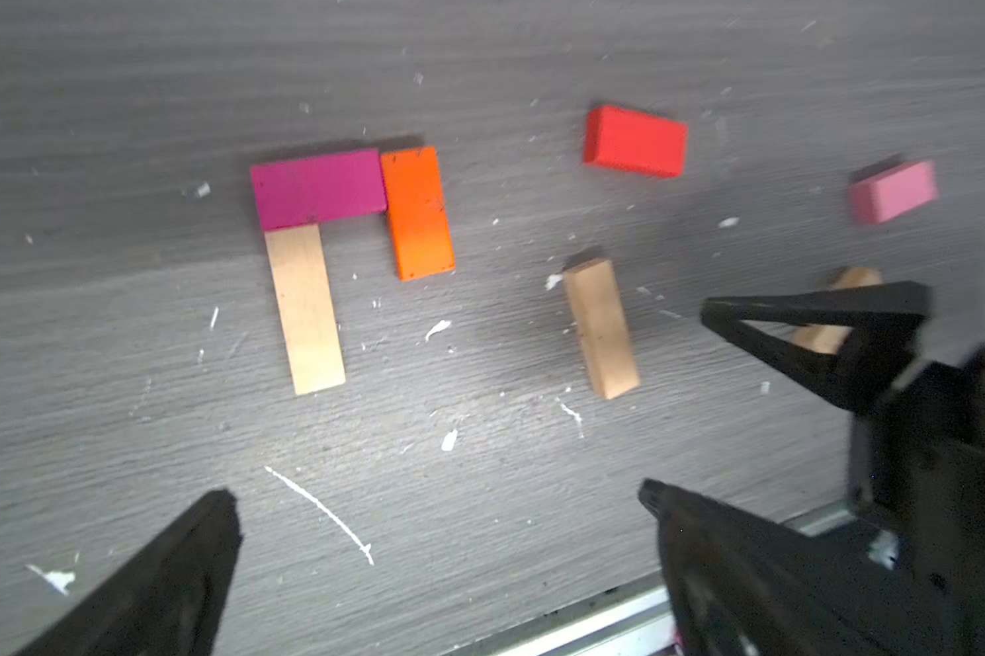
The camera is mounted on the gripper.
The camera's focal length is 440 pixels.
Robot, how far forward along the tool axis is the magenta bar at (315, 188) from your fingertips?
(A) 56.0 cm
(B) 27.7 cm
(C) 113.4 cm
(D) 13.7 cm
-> D
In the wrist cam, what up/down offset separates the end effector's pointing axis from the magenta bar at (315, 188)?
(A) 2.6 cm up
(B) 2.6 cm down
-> A
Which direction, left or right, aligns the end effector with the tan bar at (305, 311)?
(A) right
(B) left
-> B
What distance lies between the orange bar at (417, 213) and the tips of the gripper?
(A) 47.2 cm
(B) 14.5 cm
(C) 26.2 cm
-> B
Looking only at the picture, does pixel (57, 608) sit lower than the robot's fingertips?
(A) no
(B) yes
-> B
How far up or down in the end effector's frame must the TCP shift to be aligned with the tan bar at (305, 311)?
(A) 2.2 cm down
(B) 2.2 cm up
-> A
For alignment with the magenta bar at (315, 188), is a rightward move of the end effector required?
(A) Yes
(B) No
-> B
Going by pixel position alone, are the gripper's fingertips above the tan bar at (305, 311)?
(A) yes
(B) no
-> B
